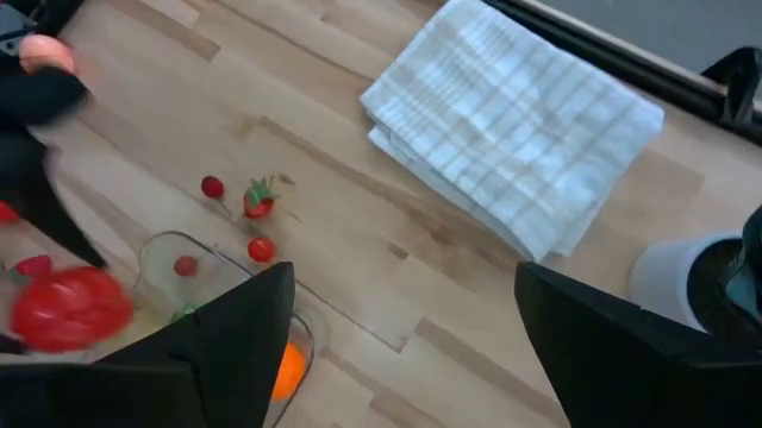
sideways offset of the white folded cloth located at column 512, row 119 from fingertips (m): right: 0.122
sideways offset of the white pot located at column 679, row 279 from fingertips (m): right: 0.222
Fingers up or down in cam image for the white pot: down
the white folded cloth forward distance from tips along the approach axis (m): 0.297
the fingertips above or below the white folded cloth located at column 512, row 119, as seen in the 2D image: below
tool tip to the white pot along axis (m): 0.165
